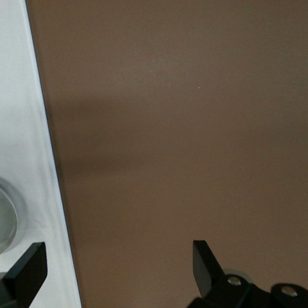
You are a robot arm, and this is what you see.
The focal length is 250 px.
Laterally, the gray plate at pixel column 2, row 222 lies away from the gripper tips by 25.5 cm to the left.
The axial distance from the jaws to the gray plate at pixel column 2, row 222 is 32.1 cm.
